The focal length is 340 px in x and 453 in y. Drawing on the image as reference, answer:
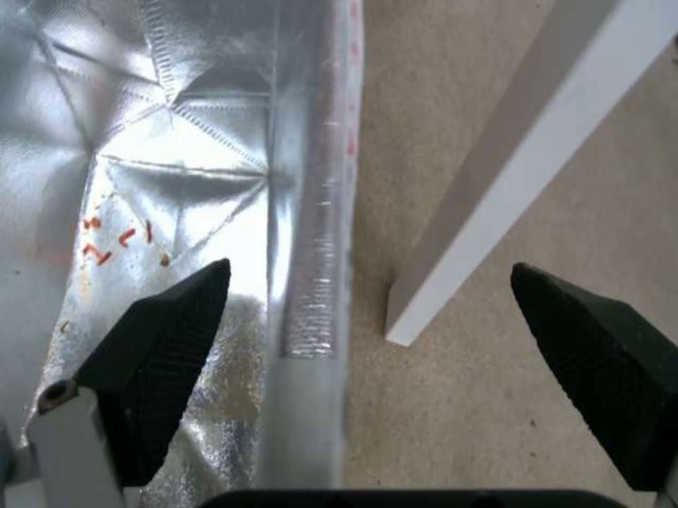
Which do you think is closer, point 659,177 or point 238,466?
point 238,466

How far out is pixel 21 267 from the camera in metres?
0.287

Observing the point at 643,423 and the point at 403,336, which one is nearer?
the point at 643,423

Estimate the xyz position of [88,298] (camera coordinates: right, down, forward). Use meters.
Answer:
(-0.219, 0.027, 0.298)

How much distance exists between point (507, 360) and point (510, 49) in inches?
17.03

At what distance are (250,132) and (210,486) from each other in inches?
10.12

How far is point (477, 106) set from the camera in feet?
1.638

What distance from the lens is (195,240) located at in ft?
1.109

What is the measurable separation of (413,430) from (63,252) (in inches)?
13.21

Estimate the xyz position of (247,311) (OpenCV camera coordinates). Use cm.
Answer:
(-8.5, 3.8, 32.0)

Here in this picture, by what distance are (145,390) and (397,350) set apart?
0.281 m

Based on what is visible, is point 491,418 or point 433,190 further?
point 433,190

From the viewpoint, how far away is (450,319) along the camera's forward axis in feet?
1.168

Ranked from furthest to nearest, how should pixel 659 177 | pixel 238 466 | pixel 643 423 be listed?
pixel 659 177, pixel 238 466, pixel 643 423

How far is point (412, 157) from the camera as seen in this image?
0.433 meters

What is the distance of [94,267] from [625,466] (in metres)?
0.370

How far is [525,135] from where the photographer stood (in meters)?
0.150

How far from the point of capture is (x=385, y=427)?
299mm

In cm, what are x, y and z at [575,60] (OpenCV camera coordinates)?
(8.9, -5.6, 12.6)

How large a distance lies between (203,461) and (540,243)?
16.24 inches

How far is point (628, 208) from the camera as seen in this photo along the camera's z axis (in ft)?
1.536

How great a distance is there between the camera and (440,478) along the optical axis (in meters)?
0.292

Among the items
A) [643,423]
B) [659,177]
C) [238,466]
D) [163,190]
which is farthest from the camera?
[659,177]
